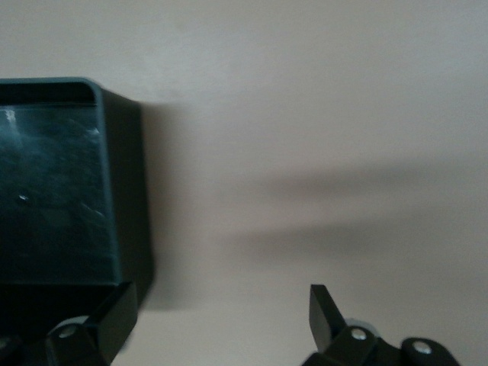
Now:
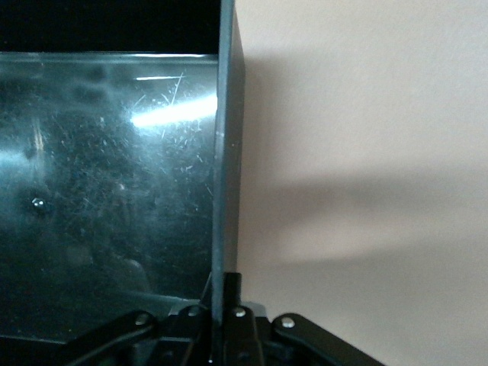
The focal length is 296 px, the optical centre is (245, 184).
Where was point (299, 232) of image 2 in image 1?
[193, 200]
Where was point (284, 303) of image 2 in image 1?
[185, 243]
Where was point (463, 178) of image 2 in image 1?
[285, 170]
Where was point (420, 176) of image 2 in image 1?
[262, 168]
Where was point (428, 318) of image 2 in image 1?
[268, 251]
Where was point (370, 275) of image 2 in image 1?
[235, 226]
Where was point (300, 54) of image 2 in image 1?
[193, 93]
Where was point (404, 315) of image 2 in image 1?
[254, 249]
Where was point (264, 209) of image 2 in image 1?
[173, 185]
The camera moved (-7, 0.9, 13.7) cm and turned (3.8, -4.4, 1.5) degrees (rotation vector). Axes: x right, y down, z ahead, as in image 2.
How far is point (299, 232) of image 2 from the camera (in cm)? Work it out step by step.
Same point in image 1: (193, 200)
Lens distortion: small
Corrected for the turn = (193, 200) rotated by (-3.8, 4.4, -1.5) degrees = (217, 221)
Parallax in x = 217 - 299 = -82 px
Pixels from centre = 217 - 245 = -28 px
Depth = (focal length * move right - pixels from centre * move ahead) / parallax = (296 * (-7) - (-28) * 13.7) / (-82) = (-2072 - (-383.6)) / (-82) = -1688.4 / (-82) = 20.6 cm
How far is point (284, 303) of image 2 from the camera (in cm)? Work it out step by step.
Same point in image 1: (185, 243)
Lens distortion: small
Corrected for the turn = (185, 243) rotated by (-3.8, 4.4, -1.5) degrees = (209, 264)
Parallax in x = 209 - 284 = -75 px
Pixels from centre = 209 - 245 = -36 px
Depth = (focal length * move right - pixels from centre * move ahead) / parallax = (296 * (-7) - (-36) * 13.7) / (-75) = (-2072 - (-493.2)) / (-75) = -1578.8 / (-75) = 21.1 cm
